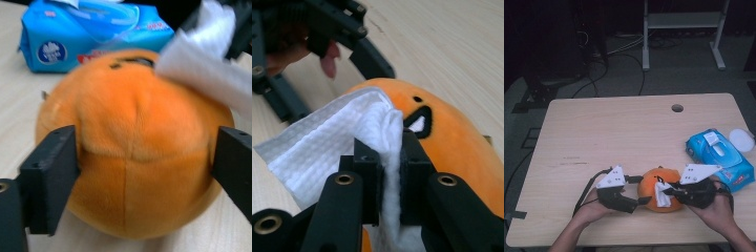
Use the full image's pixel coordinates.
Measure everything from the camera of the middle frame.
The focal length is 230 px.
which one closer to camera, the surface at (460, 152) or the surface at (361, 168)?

The closer one is the surface at (361, 168).

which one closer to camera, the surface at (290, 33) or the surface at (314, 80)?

The closer one is the surface at (290, 33).

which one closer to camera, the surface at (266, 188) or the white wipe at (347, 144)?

The closer one is the white wipe at (347, 144).

